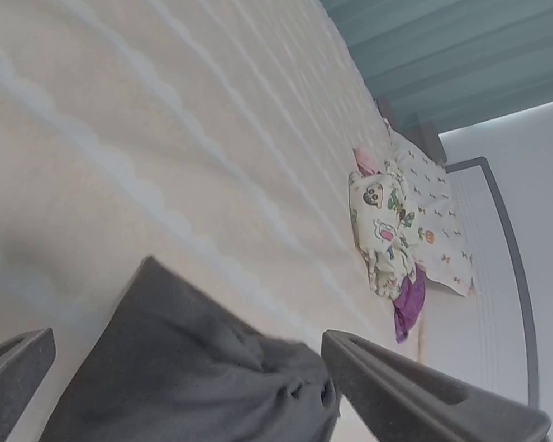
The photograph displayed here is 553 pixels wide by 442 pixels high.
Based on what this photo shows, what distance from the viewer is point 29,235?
0.314ft

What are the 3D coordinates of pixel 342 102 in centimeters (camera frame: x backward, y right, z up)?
(-68.2, 16.8, 27.8)

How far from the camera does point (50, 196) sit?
106mm

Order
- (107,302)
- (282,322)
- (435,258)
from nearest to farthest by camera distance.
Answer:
(107,302) < (282,322) < (435,258)

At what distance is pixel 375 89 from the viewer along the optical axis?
1620mm

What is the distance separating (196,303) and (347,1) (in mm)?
1572

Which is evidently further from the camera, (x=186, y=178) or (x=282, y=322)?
(x=282, y=322)

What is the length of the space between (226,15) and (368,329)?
536mm

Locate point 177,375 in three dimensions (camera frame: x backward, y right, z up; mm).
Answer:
(-146, -50, -88)

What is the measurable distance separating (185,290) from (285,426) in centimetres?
16.2

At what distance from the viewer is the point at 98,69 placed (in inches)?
5.31

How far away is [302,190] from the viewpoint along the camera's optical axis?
35.4 cm

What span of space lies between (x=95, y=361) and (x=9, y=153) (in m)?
0.107

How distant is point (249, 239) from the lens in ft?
0.793

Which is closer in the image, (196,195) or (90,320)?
(90,320)

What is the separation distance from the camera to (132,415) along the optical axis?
0.118 meters

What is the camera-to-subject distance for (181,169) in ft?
0.607

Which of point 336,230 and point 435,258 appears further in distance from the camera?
point 435,258

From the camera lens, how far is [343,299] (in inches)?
16.67

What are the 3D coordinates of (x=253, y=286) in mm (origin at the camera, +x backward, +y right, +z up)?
(-238, -17, -53)

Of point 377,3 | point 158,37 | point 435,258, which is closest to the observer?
point 158,37

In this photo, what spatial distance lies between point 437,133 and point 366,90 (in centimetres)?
80.7

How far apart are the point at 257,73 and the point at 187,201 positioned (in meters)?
0.206
